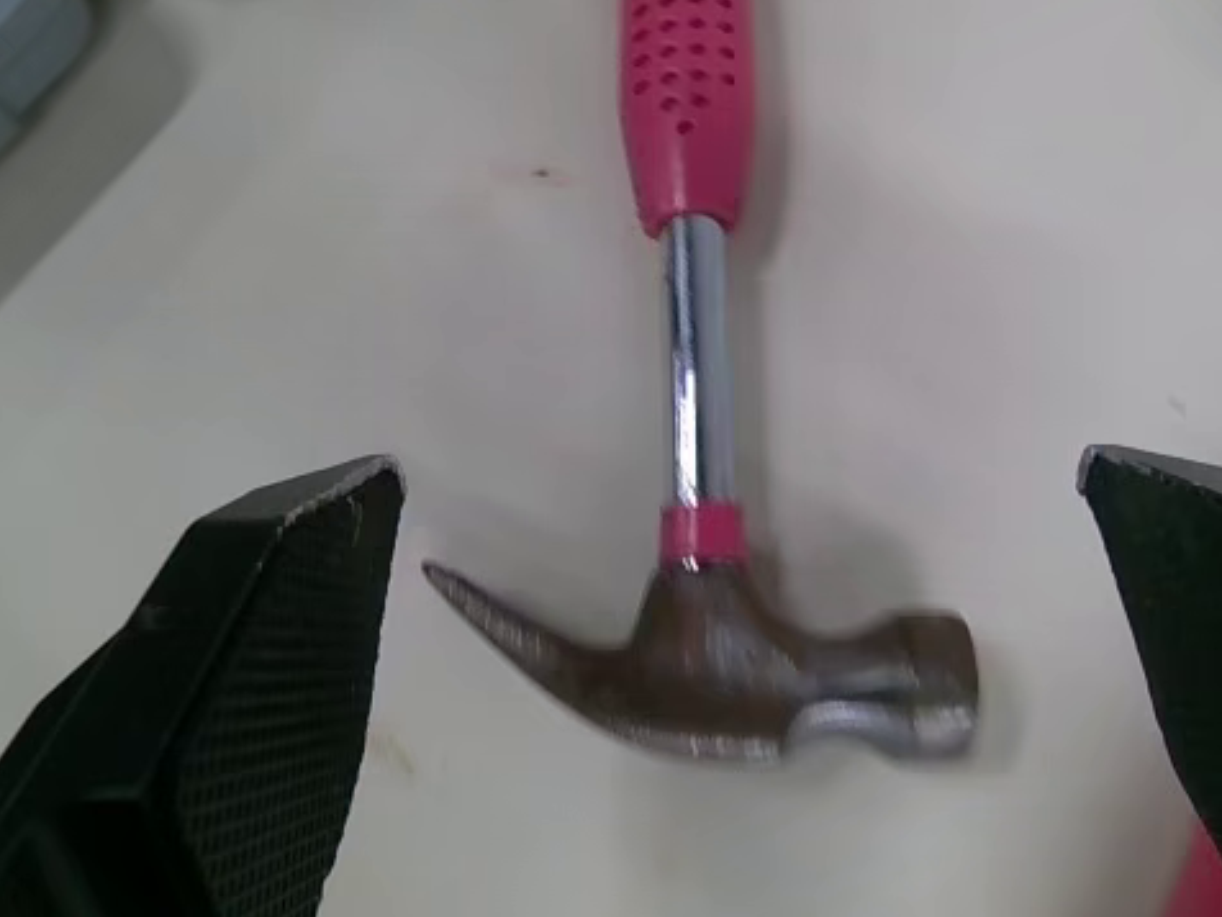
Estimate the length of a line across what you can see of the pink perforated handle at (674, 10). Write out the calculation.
Physical span ≈ 2.0 cm
Opposite edges: (621, 11), (747, 10)
Apparent span = √((747 - 621)² + (11 - 10)²) = 126 px
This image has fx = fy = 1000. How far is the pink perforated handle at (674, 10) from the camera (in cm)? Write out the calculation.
Depth = focal length · physical span / apparent span = 1000 · 2.0 / 126 = 15.9 cm
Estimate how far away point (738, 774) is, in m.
0.131
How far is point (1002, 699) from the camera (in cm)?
13.2
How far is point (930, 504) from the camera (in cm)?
14.0
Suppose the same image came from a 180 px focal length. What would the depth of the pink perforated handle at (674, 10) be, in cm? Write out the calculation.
Depth = focal length · physical span / apparent span = 180 · 2.0 / 126 = 2.9 cm
